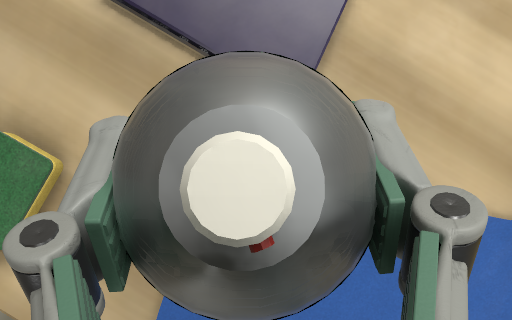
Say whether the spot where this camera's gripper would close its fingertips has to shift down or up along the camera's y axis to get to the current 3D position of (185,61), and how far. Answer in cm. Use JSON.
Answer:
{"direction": "up", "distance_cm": 9.8}

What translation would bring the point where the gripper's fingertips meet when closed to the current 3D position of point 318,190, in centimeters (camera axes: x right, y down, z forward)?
(1.5, 0.4, -4.4)

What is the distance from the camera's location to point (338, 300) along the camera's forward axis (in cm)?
46.3

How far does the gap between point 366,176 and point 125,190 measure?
5.2 centimetres

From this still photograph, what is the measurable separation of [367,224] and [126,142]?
5.6 centimetres

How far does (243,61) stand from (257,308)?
5.4 centimetres

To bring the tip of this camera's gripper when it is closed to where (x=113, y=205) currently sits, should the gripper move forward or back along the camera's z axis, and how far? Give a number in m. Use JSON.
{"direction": "back", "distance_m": 0.026}

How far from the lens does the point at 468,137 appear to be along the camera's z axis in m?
0.473

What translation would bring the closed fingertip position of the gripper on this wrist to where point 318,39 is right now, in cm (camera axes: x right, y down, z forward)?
(6.3, -11.7, 32.6)

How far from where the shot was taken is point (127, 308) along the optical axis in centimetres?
46.7

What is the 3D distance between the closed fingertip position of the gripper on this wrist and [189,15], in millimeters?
361

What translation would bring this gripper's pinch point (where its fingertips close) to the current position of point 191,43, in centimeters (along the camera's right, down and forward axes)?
(-5.9, -11.4, 33.2)

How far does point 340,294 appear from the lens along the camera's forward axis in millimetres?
464

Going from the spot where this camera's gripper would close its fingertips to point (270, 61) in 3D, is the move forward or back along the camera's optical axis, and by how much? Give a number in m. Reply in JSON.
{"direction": "back", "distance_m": 0.028}

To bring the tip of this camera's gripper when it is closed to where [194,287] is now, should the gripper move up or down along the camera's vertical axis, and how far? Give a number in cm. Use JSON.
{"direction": "down", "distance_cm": 2.5}

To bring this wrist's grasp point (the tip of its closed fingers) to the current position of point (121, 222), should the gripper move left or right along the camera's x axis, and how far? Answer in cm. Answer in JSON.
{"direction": "left", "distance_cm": 2.6}

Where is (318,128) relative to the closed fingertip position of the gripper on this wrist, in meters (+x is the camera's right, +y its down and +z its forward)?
(0.016, -0.008, -0.036)

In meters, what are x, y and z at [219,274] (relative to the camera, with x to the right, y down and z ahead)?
(-0.007, 0.023, 0.098)

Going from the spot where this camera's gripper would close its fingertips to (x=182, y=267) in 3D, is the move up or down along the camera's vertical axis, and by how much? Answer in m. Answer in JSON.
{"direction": "down", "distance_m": 0.021}

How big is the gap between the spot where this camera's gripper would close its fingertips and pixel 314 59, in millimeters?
345
